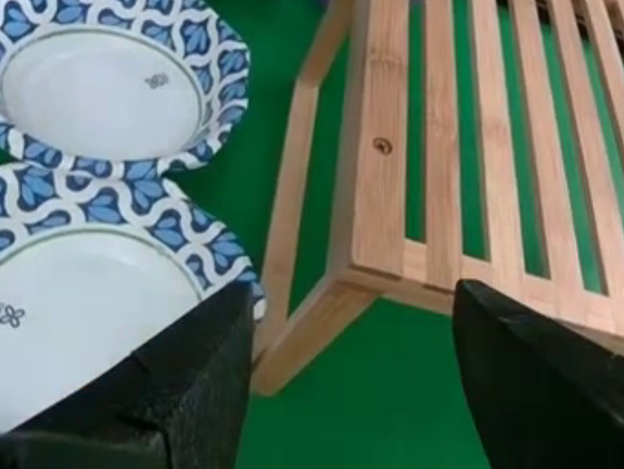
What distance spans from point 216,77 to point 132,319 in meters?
0.170

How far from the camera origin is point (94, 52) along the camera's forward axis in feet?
1.354

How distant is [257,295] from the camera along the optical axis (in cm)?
32.7

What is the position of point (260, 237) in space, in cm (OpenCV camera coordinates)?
(-3.4, 0.2, 39.8)

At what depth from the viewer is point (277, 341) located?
30.0cm

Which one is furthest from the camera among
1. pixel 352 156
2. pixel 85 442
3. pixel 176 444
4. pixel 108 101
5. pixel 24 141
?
pixel 108 101

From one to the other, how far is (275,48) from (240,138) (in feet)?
0.349

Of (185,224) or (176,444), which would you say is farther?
(185,224)

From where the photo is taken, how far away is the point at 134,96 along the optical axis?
1.334 feet

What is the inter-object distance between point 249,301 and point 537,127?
228 millimetres

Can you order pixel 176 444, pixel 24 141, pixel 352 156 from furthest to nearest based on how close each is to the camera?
pixel 24 141 > pixel 352 156 > pixel 176 444

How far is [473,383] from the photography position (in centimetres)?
9.9

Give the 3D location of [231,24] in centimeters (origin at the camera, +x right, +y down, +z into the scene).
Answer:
(-6.7, -17.3, 48.8)

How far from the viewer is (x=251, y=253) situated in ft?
1.276

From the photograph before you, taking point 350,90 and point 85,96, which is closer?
point 350,90

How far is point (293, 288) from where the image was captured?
0.386m

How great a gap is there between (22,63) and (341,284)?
0.931 ft

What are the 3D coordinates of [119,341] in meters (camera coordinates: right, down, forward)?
(-0.105, 0.059, 0.330)

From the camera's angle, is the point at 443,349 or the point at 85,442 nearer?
the point at 85,442

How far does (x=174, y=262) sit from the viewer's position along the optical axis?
0.350m

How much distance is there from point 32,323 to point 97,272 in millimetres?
44

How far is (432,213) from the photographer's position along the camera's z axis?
238 millimetres

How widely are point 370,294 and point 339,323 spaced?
3.3cm
